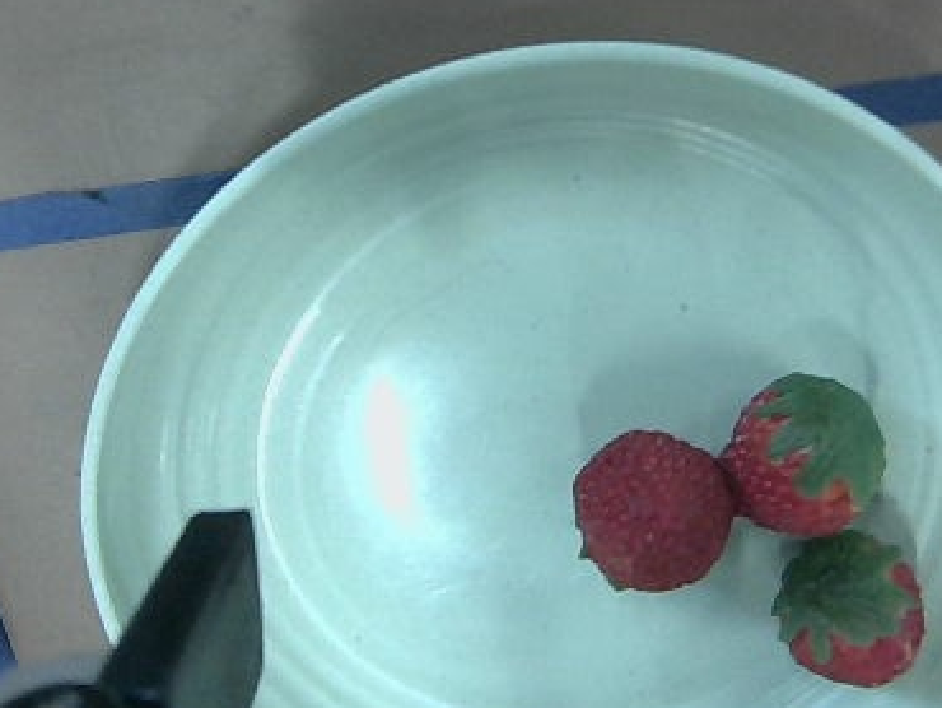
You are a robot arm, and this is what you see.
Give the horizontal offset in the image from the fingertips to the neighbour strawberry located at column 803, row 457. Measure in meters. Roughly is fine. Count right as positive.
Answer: 0.04
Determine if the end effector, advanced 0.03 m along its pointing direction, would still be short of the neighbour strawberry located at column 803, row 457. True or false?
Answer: True.
